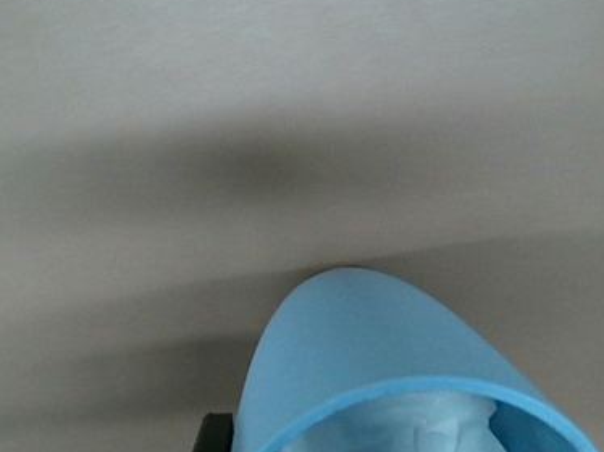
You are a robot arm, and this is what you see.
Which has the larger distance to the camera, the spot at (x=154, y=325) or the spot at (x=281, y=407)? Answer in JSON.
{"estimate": "spot at (x=154, y=325)"}

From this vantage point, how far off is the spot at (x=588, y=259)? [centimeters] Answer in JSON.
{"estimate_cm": 22.2}

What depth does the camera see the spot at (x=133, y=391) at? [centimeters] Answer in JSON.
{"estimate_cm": 22.8}

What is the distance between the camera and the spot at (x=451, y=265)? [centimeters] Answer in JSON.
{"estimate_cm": 22.1}

